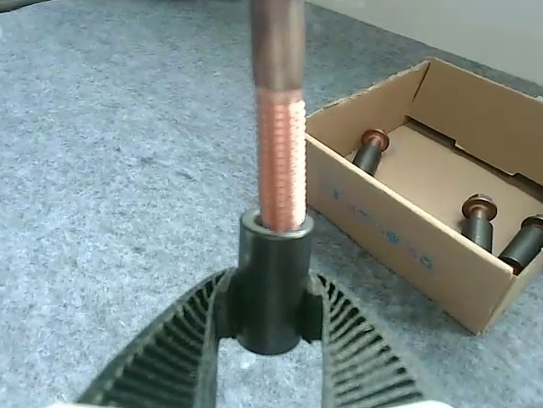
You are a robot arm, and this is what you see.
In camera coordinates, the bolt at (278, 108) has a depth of 85 mm.
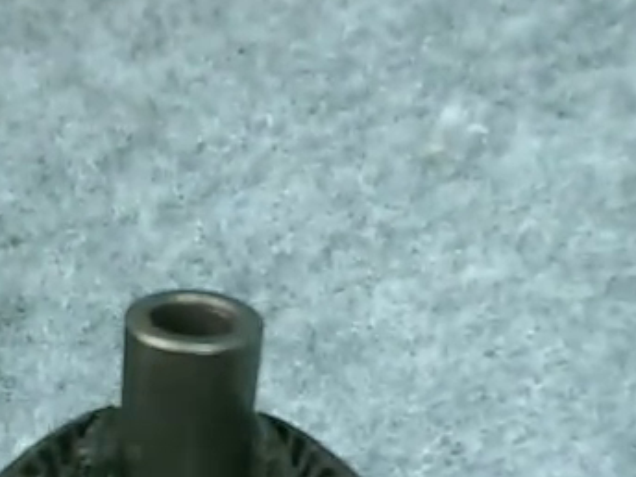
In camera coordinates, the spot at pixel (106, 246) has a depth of 167 mm.
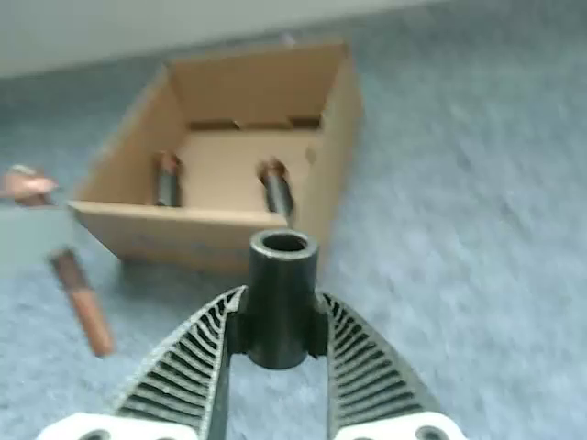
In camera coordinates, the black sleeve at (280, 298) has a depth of 102 mm.
